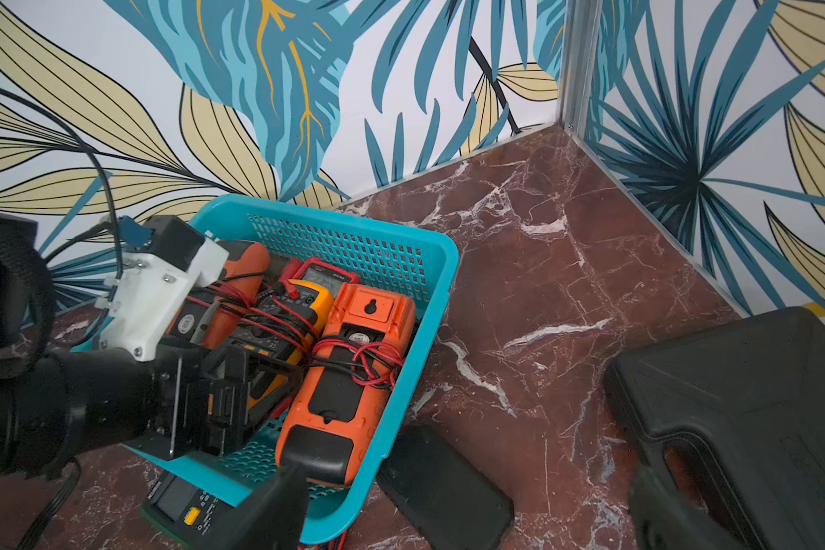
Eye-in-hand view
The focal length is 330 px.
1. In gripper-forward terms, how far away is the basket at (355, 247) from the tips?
32 cm in the pointing direction.
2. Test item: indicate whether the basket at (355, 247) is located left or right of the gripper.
Left, as far as I can tell.
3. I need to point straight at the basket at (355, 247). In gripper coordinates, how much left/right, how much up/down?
The gripper should go 13 cm to the left and 5 cm down.
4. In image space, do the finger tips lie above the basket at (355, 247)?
No.
